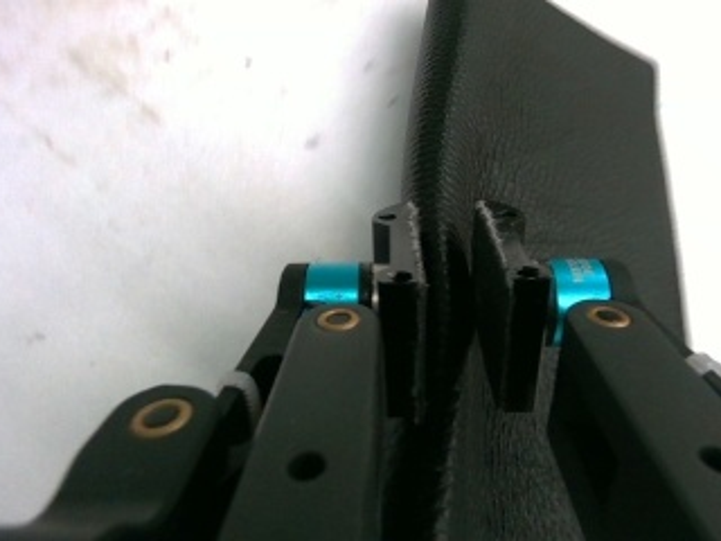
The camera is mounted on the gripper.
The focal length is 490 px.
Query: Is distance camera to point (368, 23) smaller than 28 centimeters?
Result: yep
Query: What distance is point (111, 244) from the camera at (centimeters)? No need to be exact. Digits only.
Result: 12
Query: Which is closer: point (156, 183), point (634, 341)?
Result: point (634, 341)
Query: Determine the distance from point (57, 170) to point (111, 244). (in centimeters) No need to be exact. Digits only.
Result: 2
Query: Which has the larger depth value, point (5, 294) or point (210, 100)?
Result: point (210, 100)
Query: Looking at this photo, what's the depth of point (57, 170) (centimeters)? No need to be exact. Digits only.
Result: 12
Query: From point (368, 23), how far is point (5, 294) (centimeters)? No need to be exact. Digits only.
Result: 13
